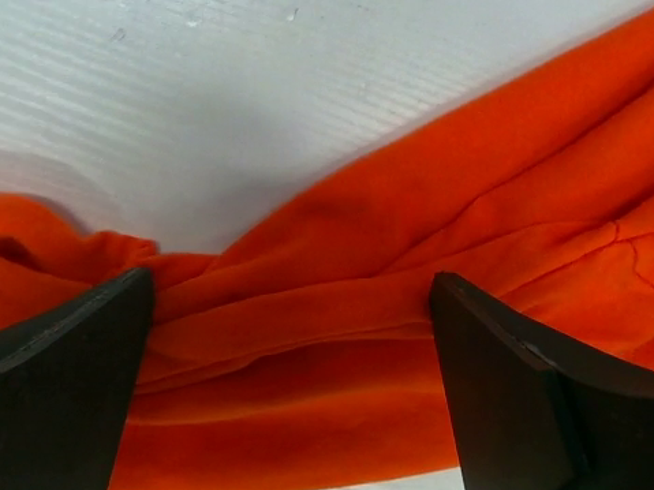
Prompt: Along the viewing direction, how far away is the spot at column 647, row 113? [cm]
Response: Around 16cm.

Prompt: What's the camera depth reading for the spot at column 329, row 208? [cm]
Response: Around 16cm.

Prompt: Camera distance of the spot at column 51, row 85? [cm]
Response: Around 14cm.

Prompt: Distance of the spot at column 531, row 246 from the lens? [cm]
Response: Around 16cm.

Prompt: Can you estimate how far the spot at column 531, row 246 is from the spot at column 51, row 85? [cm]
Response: Around 14cm.

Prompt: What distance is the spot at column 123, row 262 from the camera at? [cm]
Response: Around 15cm.

